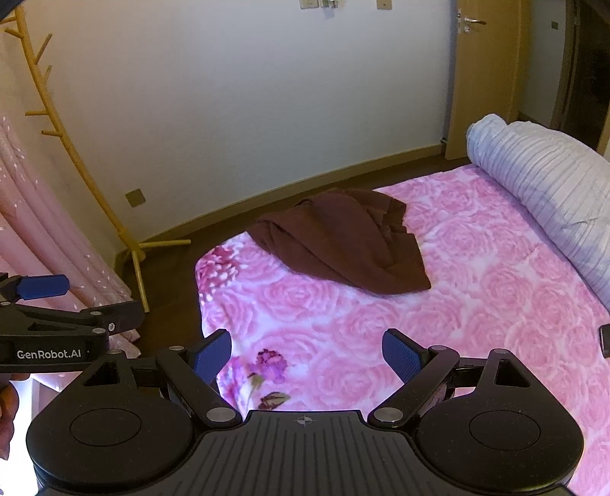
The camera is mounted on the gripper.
What's the distance to pixel <509, 249> from the camera position? Answer in metres. Reply in plain English.
The distance from the camera to pixel <509, 249> comes out to 0.474 meters.
What's the distance to pixel <435, 199> from the camera position? Answer in metres. Reply in plain English.
The distance from the camera to pixel <435, 199> comes out to 0.570 meters.
What's the distance to pixel <521, 223> from the camera position? Answer in metres. Reply in plain English.
The distance from the camera to pixel <521, 223> comes out to 0.483 meters.
What's the distance to pixel <310, 308> from the camera position? Answer in metres. Reply in plain English.
The distance from the camera to pixel <310, 308> comes out to 0.488 meters.
What's the distance to pixel <374, 265> from the camera position? Answer in metres. Reply in plain English.
The distance from the camera to pixel <374, 265> comes out to 0.486 meters.
What's the distance to pixel <248, 258> from the camera position? Answer in metres. Reply in plain English.
The distance from the camera to pixel <248, 258> comes out to 0.562 meters.
